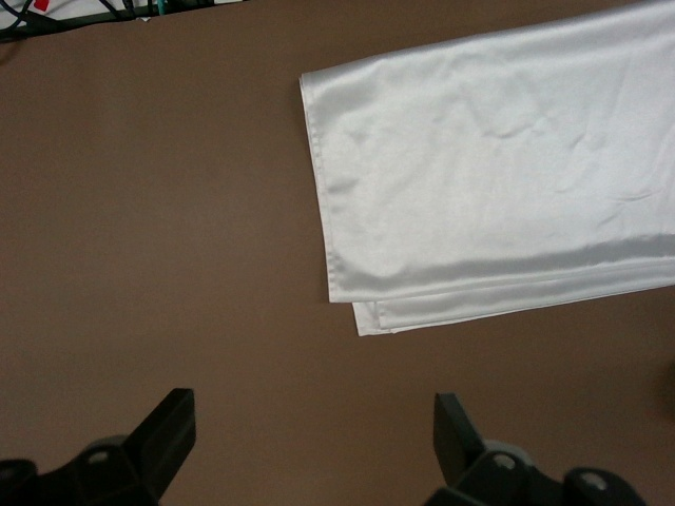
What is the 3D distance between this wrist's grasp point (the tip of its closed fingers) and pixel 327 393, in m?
0.426

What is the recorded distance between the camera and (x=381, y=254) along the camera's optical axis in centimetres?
54.8

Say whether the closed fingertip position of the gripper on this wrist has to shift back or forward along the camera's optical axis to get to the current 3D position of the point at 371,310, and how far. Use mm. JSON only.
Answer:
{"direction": "forward", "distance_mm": 390}

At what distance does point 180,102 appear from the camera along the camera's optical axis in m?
0.556

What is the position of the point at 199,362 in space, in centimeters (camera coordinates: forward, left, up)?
(57.9, 20.0, -14.9)

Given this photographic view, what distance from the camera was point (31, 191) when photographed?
577 millimetres

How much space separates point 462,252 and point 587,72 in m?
0.278

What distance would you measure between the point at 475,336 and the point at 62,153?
2.060 ft

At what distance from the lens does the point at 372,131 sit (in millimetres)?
538

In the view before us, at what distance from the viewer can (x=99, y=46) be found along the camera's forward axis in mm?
558

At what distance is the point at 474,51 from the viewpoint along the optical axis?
0.519m

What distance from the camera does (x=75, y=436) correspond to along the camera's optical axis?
0.598m

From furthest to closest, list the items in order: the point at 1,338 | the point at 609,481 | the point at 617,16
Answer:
the point at 1,338, the point at 617,16, the point at 609,481

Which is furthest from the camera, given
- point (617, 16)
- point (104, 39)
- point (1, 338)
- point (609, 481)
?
point (1, 338)

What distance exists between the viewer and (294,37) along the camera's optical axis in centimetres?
54.1

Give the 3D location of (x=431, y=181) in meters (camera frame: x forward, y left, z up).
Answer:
(0.539, -0.120, 0.100)

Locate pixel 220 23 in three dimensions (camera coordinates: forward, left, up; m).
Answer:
(0.545, 0.161, 0.315)

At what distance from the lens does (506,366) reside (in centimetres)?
55.3

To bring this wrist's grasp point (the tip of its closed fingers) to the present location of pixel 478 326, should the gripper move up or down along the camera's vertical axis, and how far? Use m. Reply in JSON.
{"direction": "down", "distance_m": 0.031}

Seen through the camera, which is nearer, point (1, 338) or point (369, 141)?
point (369, 141)

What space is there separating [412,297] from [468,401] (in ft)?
0.540

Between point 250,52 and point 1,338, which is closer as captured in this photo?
point 250,52

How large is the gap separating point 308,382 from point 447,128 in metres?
0.392

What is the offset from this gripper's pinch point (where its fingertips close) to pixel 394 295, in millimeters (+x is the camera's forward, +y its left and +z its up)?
(382, -83, 11)

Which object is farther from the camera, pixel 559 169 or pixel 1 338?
pixel 1 338

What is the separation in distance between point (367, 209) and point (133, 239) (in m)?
0.331

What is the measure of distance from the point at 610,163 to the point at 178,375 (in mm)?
651
